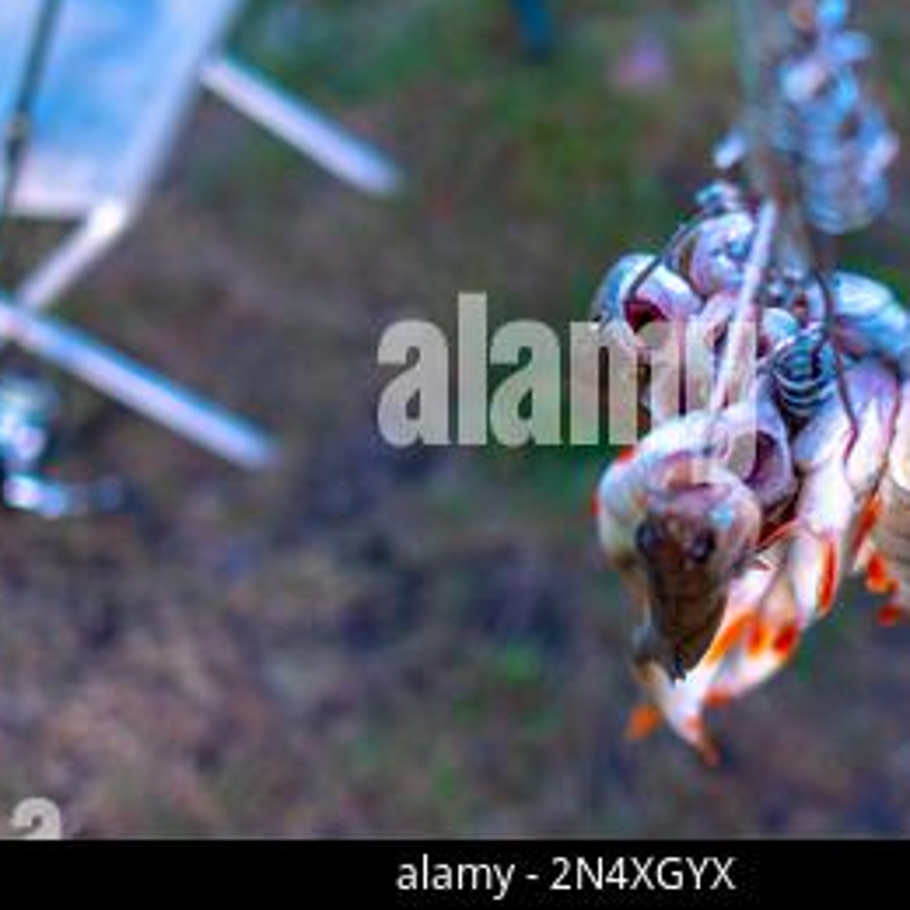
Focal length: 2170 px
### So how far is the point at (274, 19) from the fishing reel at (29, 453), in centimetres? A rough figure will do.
approx 43 cm

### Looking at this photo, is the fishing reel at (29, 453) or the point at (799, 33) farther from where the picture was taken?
The fishing reel at (29, 453), I'd say.

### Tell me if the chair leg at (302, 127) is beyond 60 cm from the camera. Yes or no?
Yes.

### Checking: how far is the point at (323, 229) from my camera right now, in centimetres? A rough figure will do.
160 cm.

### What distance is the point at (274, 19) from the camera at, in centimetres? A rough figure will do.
166 cm, roughly.

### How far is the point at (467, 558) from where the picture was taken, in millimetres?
I'd estimate 1469 mm.

